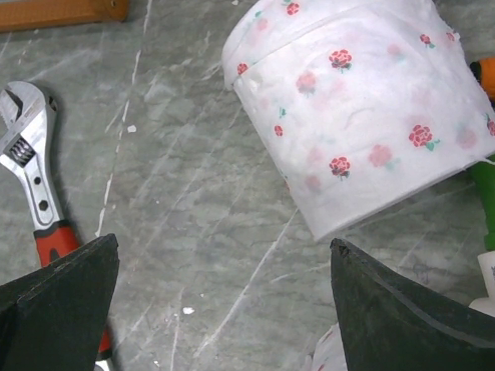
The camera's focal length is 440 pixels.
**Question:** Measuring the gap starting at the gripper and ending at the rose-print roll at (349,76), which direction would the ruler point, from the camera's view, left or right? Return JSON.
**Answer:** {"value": "right"}

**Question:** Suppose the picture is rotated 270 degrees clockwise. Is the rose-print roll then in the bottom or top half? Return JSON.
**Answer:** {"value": "top"}

